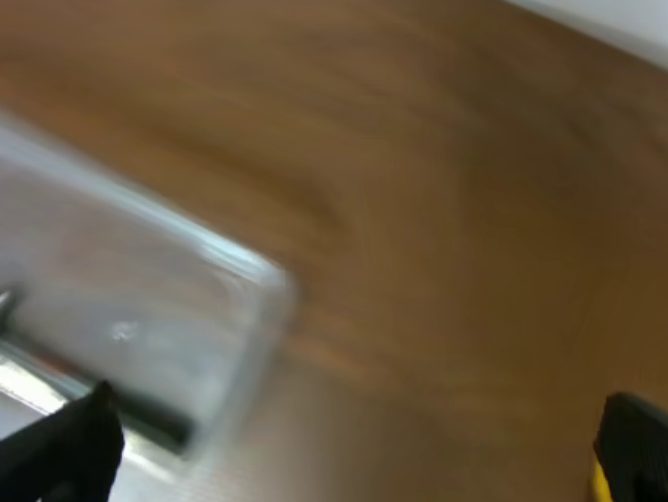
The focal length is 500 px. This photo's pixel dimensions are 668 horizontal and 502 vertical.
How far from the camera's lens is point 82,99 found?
16.05 inches

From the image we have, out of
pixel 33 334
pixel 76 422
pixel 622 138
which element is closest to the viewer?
pixel 76 422

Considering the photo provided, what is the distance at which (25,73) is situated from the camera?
0.41m

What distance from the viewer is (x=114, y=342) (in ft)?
1.27

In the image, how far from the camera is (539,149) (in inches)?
16.43

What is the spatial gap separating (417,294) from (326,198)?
10.6 centimetres

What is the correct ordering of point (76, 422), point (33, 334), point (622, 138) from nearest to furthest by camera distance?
point (76, 422), point (33, 334), point (622, 138)

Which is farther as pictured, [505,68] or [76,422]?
[505,68]

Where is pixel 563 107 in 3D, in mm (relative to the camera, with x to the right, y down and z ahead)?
(199, -124, 422)

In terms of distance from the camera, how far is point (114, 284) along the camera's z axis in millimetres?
391

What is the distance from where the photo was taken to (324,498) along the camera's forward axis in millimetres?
378

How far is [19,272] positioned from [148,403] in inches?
5.56

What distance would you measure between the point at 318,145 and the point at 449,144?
109 mm

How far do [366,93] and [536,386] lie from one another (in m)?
0.28

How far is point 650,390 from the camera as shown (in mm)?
397

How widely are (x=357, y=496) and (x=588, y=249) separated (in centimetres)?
27.2

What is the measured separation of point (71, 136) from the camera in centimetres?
40.4

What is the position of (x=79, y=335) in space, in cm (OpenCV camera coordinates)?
(-19.2, 6.4, 38.6)

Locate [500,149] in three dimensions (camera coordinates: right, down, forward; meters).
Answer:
(0.141, -0.086, 0.416)

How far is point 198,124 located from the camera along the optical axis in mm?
409

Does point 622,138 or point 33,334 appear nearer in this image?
point 33,334

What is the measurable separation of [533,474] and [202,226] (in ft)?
1.07

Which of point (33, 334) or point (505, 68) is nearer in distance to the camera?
point (33, 334)
